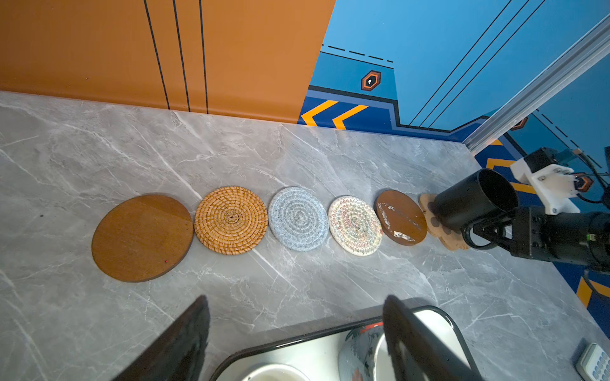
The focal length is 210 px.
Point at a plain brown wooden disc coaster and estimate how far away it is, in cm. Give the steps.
Location: (143, 236)
Opposite edges: (129, 199), (155, 277)
Span in pixels = √((155 − 129)² + (277 − 199)²) = 82 px
Actual span ≈ 10.9 cm
Distance from the camera = focal length × actual span ÷ span in pixels = 210 × 10.9 ÷ 82 = 27.9 cm
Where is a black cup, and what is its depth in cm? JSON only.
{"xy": [484, 196], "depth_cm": 35.3}
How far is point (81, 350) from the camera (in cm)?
21.5
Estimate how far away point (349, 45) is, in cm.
40.1
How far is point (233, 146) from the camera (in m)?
0.408
